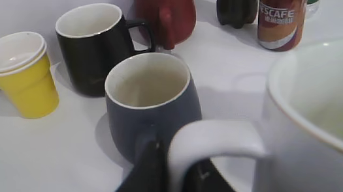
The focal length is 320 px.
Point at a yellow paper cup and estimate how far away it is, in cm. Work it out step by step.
Position in the image: (19, 73)
Endpoints: (4, 92), (46, 53)
Size in the image = √((46 - 4)² + (92 - 53)²) = 57 px
Physical size ≈ 6.2 cm
Distance = focal length · physical size / size in the image = 320 · 6.2 / 57 = 34.8 cm
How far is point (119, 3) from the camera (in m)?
0.501
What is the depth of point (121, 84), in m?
0.311
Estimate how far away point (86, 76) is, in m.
0.387
